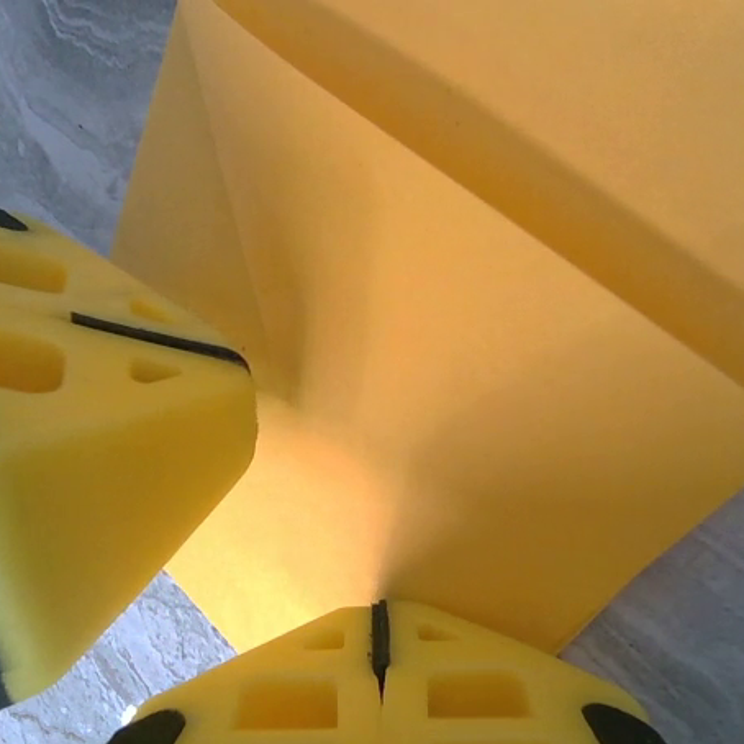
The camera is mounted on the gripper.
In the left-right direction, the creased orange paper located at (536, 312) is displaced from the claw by 17 millimeters right.
